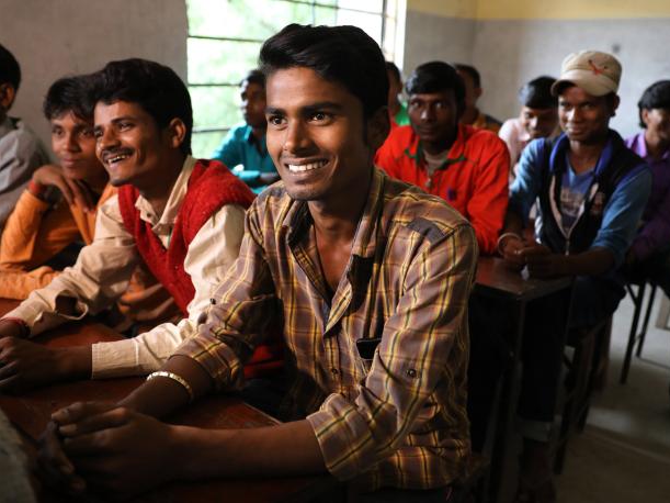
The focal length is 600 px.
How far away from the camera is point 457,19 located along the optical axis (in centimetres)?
588

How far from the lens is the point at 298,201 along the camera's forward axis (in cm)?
131

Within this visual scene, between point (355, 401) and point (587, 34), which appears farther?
point (587, 34)

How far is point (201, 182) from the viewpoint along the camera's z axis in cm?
155

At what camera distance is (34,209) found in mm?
1991

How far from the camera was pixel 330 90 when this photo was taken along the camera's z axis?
3.76 ft

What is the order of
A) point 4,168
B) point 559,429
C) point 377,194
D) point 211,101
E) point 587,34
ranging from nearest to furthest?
point 377,194 → point 4,168 → point 559,429 → point 211,101 → point 587,34

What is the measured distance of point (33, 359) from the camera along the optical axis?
1136 millimetres

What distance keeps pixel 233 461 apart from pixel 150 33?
332 centimetres

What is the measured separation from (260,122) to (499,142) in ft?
5.37

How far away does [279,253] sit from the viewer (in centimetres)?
129

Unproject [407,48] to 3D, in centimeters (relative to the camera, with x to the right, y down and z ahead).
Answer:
(66, -184, 550)

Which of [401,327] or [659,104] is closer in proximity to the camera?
[401,327]

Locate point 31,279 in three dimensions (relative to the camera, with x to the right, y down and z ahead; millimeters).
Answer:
(-888, 82, 1725)

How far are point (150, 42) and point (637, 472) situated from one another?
3390 millimetres

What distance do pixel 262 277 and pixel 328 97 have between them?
0.41 m

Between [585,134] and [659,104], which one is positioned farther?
[659,104]

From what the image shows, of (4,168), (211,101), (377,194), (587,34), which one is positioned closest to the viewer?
(377,194)

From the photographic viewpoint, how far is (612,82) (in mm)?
2459

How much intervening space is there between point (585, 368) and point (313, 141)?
1.72m

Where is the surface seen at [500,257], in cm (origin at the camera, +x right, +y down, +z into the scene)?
(62, 2, 228)

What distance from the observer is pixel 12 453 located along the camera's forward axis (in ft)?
1.59

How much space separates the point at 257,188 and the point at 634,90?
3.41 metres
